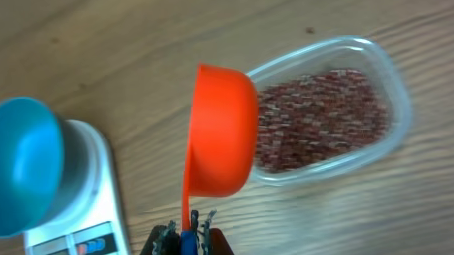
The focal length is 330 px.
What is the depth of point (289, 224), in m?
0.348
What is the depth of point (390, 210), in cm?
31.6
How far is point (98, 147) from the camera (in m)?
0.436
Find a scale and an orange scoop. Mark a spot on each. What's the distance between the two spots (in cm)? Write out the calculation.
Scale: at (77, 248), depth ≈ 41.9 cm
Orange scoop: at (224, 120), depth ≈ 12.5 cm
Gap in the image plane ≈ 23.2 cm
Depth gap = 41.9 − 12.5 = 29.4 cm
Distance = √(gap in the image plane² + depth gap²) = √(23.2² + 29.4²) = 37.5 cm
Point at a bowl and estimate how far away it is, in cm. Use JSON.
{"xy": [346, 51], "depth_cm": 30.6}
